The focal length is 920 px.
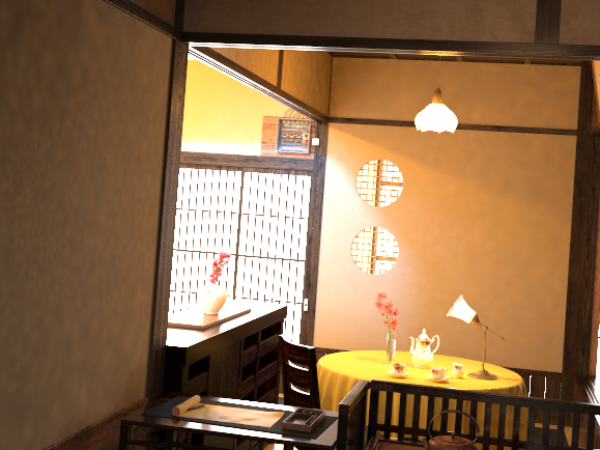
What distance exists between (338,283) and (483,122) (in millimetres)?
1895

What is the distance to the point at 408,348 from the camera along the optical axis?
8.05m

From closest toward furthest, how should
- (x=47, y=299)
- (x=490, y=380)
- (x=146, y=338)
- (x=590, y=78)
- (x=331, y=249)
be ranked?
(x=47, y=299), (x=146, y=338), (x=490, y=380), (x=590, y=78), (x=331, y=249)

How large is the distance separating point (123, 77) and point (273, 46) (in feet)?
2.72

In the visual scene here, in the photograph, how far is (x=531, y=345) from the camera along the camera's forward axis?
7836 mm

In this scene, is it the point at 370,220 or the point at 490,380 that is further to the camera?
the point at 370,220

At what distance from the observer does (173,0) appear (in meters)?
4.27

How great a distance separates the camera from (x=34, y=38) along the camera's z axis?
10.0ft

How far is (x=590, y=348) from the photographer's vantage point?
773cm

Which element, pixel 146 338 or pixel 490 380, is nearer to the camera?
pixel 146 338

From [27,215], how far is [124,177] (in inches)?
32.0

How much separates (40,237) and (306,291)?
16.8ft

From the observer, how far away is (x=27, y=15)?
300cm

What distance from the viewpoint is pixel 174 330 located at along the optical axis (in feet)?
16.5

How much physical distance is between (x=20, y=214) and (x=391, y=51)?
6.35 feet

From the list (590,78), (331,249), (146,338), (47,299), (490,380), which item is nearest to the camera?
(47,299)

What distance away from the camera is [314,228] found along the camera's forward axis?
323 inches

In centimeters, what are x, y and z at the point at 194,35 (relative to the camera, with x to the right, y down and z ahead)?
(-51, -91, 437)

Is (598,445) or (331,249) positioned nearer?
(598,445)

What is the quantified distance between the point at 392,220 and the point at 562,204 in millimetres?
1449

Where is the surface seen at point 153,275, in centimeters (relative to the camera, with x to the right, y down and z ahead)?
(-68, 23, 432)

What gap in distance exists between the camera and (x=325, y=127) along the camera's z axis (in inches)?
322

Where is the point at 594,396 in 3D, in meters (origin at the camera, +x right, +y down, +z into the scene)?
(2.19, 1.28, 6.91)
